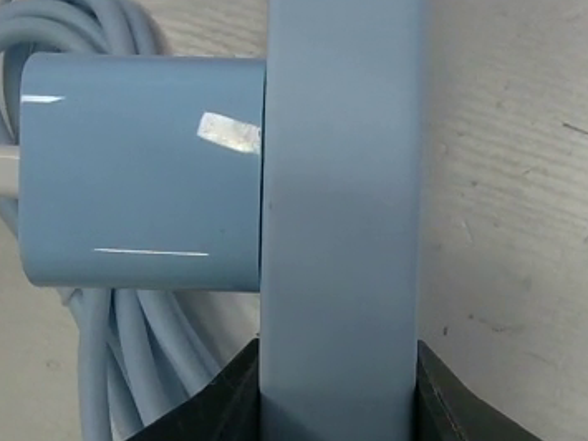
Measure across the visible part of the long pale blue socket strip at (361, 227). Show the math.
Real size ≈ 2.6 cm
Endpoints: (262, 224), (418, 229)
Apparent size = √((418 - 262)² + (229 - 224)²) = 156 px
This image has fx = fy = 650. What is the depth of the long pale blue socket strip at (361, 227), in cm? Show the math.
Depth = focal length × real size / apparent size = 650 × 2.6 / 156 = 10.8 cm
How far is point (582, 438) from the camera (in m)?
0.180
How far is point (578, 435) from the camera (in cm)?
18.0
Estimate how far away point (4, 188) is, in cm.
11.8
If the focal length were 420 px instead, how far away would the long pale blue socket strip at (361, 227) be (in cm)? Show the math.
Depth = focal length × real size / apparent size = 420 × 2.6 / 156 = 7.0 cm
